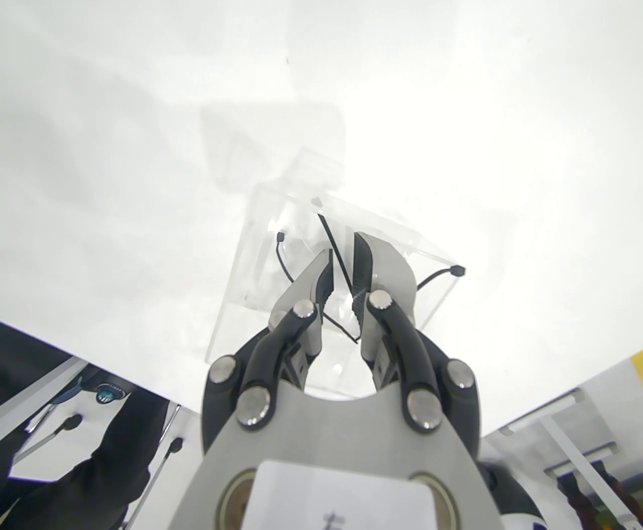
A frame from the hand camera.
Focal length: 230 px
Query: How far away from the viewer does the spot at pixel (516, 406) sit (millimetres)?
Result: 206 mm.
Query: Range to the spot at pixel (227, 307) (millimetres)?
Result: 149 mm.
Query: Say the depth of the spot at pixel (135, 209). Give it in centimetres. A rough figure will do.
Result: 12 cm.
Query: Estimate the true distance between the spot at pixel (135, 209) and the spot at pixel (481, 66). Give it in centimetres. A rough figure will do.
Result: 19 cm.
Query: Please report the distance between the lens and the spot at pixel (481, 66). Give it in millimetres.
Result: 106 mm.
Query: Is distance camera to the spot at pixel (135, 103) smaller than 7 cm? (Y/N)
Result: N.
